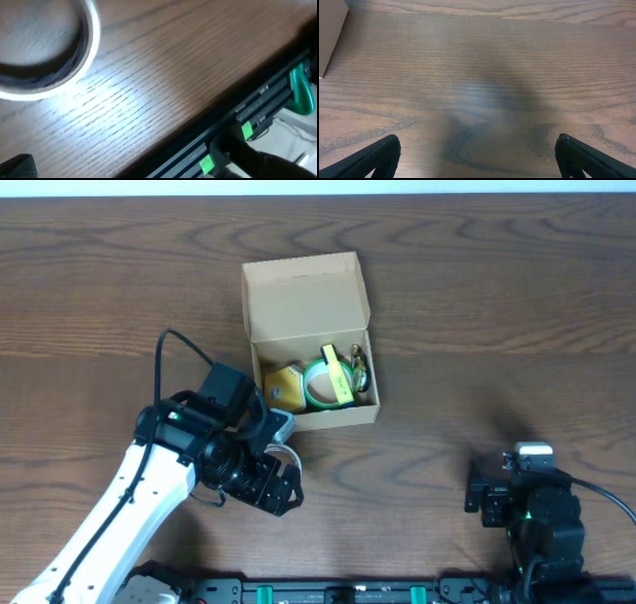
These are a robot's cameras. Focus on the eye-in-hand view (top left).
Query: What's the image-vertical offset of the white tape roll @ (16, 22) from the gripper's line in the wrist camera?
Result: up by 3.7 cm
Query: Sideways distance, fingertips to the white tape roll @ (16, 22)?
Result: left by 8.6 cm
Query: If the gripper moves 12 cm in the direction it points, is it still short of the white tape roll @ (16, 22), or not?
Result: no
